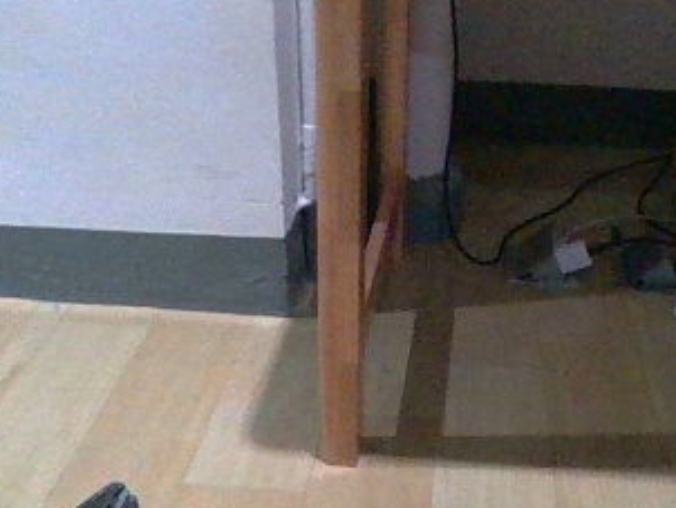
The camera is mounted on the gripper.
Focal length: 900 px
<question>In terms of distance to the camera, which is greater: pixel [274, 83] or pixel [569, 426]?</question>
<answer>pixel [274, 83]</answer>
<question>Has pixel [652, 224] got more than 800 millimeters of space between it and the camera?</question>
<answer>Yes</answer>
<question>does pixel [135, 316] sit closer to the lens than pixel [137, 464] does</question>
<answer>No</answer>
<question>i need the depth for pixel [251, 267]
[mm]</question>
<answer>1192</answer>
<question>What is the Euclidean distance between pixel [397, 386] and pixel [569, 426], in mm?</question>
<answer>202</answer>
<question>Estimate depth: pixel [397, 386]. [mm]</question>
<answer>1024</answer>
